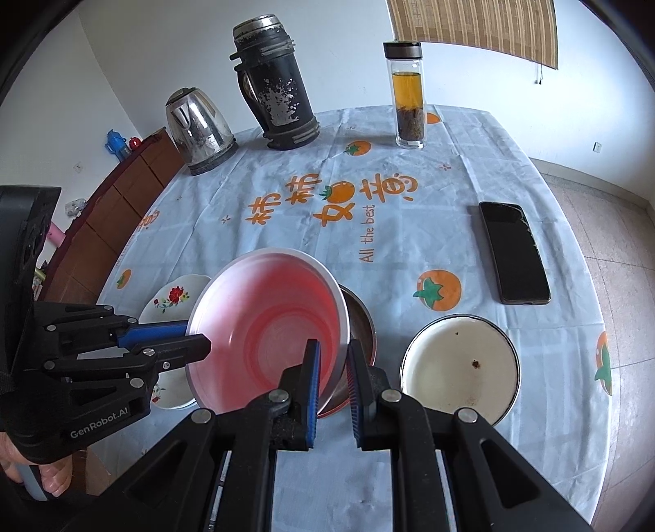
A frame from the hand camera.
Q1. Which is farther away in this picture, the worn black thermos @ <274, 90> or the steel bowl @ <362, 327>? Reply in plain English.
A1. Of the worn black thermos @ <274, 90> and the steel bowl @ <362, 327>, the one farther from the camera is the worn black thermos.

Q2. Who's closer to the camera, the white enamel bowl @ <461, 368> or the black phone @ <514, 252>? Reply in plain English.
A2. Of the white enamel bowl @ <461, 368> and the black phone @ <514, 252>, the camera is closer to the white enamel bowl.

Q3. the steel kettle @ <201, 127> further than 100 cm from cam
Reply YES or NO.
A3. NO

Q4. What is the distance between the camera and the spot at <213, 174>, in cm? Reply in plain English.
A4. The spot at <213, 174> sits 55.4 cm from the camera.

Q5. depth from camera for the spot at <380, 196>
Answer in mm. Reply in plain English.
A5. From the viewpoint of this photo, the spot at <380, 196> is 363 mm away.

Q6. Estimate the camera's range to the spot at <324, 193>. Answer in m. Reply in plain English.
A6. Along the camera's viewing axis, the spot at <324, 193> is 0.395 m out.

